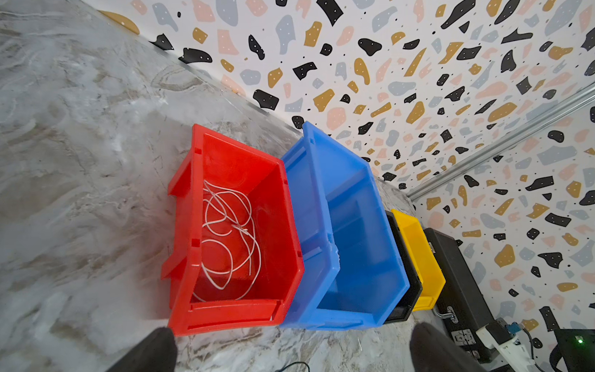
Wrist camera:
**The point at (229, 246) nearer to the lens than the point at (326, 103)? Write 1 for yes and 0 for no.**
1

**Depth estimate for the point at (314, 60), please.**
Approx. 47.3 centimetres

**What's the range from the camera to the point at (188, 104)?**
Approx. 36.9 centimetres

